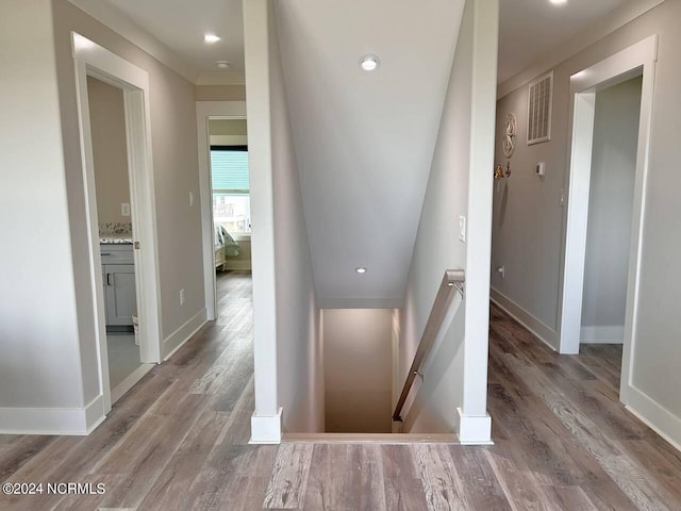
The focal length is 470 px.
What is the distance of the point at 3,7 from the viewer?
2.25 metres

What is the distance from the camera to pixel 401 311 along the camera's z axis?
16.1 feet

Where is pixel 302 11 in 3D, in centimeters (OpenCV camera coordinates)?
(-19, -123, 237)

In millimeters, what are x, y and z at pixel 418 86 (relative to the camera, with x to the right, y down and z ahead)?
(450, -970, 2697)

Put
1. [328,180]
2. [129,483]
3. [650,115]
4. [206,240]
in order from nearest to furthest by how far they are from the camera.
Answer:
[129,483] → [650,115] → [328,180] → [206,240]

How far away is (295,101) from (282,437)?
1.90m

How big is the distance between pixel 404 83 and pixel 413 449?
1.98 meters

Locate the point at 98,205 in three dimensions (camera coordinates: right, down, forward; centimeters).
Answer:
(-226, -46, 438)

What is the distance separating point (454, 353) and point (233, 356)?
6.28ft

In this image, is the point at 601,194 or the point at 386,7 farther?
the point at 601,194

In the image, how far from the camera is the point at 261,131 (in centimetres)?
225

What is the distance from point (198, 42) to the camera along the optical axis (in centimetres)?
339

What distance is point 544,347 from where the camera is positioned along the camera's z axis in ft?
12.7

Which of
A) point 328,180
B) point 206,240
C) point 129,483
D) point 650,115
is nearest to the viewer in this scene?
point 129,483

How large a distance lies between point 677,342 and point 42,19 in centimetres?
355

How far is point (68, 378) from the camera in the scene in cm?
251

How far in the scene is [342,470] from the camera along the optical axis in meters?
2.17

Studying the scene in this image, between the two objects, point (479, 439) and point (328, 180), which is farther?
point (328, 180)

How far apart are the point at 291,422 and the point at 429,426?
102 centimetres

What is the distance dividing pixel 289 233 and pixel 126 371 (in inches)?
67.6

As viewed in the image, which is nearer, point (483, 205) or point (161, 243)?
point (483, 205)

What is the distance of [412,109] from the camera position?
2.83 m

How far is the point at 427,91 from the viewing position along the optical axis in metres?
2.72
